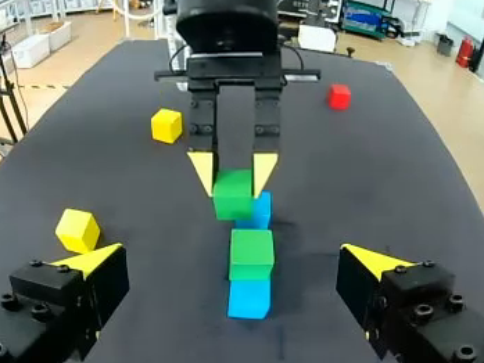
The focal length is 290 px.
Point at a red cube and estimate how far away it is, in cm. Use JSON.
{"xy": [340, 94], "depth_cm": 46.0}
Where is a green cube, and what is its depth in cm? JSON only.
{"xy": [251, 245], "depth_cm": 20.0}
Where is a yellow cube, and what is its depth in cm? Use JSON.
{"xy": [78, 229], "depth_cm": 22.4}
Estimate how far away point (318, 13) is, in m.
2.327
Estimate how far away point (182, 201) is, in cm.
30.1
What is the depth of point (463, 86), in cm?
267.9
